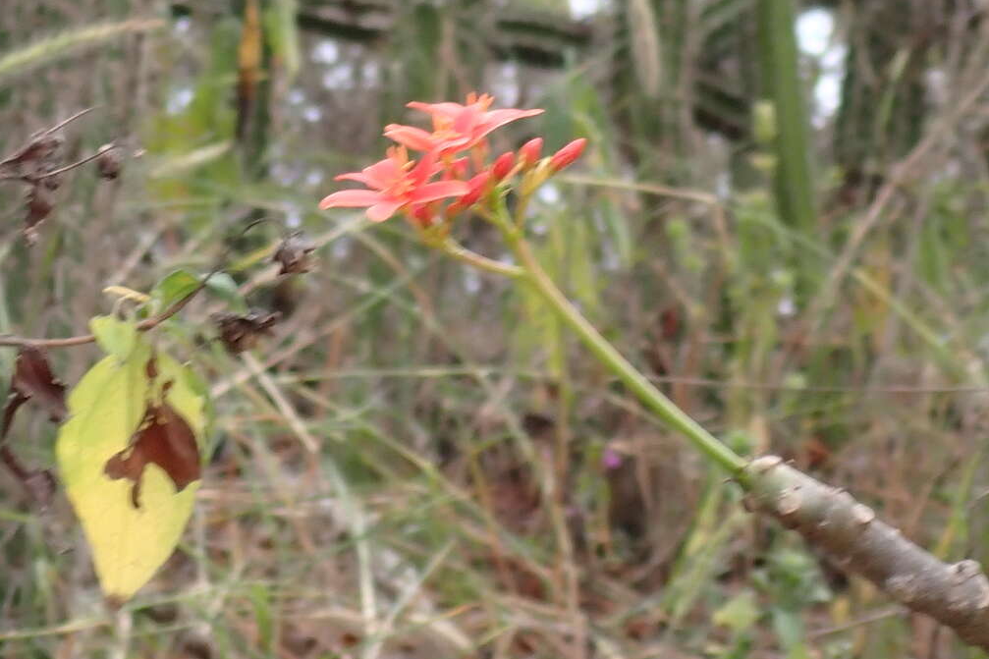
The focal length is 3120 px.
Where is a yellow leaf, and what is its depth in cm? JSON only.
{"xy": [133, 457], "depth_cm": 65.1}
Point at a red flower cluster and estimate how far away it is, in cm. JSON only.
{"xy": [448, 163], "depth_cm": 64.2}
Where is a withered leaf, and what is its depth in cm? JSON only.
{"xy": [45, 401], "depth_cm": 69.1}
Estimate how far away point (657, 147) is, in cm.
155.0
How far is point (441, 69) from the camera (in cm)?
152.1
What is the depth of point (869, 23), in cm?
185.4
